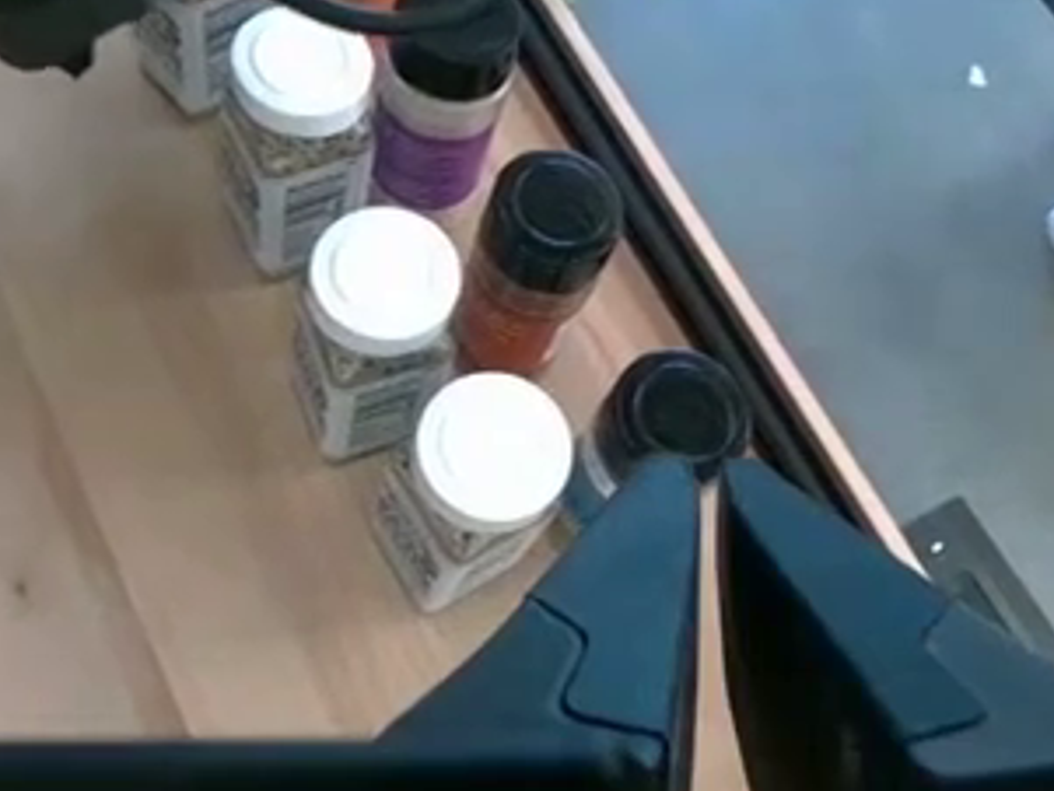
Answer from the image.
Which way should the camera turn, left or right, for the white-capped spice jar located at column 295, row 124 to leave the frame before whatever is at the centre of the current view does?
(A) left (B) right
(B)
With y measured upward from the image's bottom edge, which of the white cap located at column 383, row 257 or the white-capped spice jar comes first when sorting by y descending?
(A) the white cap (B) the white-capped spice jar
(B)
